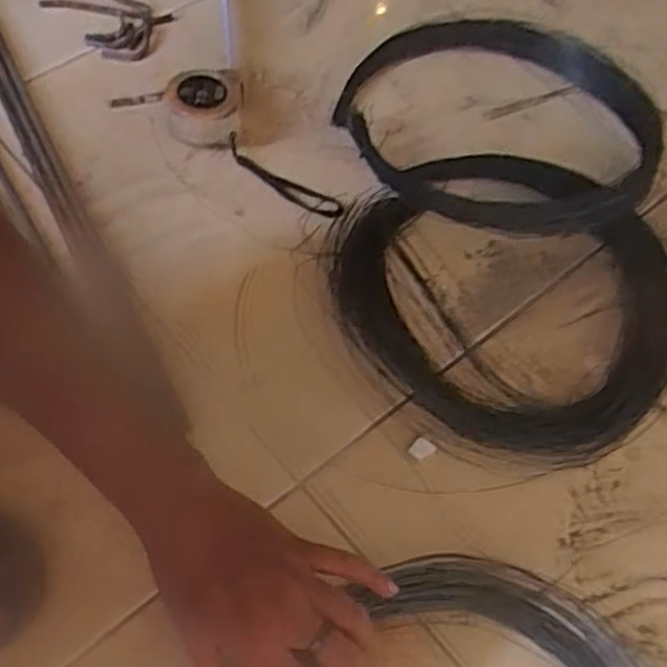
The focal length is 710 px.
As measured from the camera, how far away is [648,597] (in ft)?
1.647

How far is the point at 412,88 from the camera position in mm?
656

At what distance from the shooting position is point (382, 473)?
51.7 centimetres

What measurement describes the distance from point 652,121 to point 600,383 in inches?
9.06

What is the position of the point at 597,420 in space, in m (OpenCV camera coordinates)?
(0.200, 0.068, 0.553)

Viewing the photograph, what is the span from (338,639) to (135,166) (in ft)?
1.404

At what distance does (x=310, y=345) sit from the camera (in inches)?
21.42

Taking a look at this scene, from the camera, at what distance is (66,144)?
63.0 centimetres

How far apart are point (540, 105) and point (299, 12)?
0.234 meters

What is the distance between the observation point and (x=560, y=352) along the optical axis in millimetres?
582

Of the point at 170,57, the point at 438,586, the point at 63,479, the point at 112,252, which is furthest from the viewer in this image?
the point at 170,57

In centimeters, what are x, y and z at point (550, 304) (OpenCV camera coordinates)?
(17.7, -2.1, 60.5)

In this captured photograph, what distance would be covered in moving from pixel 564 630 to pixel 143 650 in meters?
0.273

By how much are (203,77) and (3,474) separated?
360 mm

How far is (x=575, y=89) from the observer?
0.668 m

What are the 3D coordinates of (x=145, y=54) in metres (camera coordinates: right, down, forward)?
(-0.171, -0.250, 0.667)

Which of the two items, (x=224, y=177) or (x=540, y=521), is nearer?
(x=540, y=521)

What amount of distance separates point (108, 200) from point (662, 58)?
1.773 ft

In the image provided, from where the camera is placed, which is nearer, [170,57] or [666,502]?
[666,502]

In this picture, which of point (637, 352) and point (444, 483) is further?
point (637, 352)

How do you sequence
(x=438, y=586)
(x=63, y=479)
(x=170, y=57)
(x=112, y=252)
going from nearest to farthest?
1. (x=438, y=586)
2. (x=63, y=479)
3. (x=112, y=252)
4. (x=170, y=57)

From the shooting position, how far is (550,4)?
73.8 cm

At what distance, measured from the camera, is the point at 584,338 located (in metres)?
0.588
